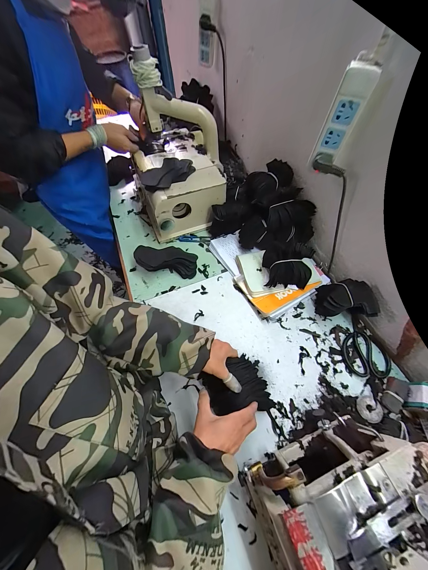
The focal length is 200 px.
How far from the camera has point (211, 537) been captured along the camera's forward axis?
23.0 cm

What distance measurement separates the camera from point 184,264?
57.6cm

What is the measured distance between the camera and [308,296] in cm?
55.3

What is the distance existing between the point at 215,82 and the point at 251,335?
0.977 metres

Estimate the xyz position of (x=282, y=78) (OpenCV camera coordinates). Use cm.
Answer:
(21.6, -65.5, 64.0)

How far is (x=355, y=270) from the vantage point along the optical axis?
0.532 m

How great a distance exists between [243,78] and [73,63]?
489 millimetres

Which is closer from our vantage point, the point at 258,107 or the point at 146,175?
the point at 146,175

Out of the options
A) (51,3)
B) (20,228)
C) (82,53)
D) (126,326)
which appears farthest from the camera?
(82,53)

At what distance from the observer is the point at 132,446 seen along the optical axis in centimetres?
21.7

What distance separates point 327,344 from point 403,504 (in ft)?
0.915

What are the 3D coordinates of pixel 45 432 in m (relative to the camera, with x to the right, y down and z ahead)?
(-0.136, 0.119, 0.163)

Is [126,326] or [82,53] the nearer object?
[126,326]

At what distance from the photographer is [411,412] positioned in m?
0.422

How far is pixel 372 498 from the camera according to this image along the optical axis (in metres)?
0.263

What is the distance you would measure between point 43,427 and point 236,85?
0.970 metres

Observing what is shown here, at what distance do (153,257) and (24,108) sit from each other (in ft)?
1.311

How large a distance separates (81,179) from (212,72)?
25.18 inches

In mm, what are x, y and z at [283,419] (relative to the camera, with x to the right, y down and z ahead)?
(145, 282, 422)

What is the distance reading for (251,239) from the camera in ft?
2.001

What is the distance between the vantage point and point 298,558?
241 millimetres

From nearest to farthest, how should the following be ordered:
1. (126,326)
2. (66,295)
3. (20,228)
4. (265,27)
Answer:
1. (20,228)
2. (66,295)
3. (126,326)
4. (265,27)

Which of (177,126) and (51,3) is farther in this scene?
(177,126)
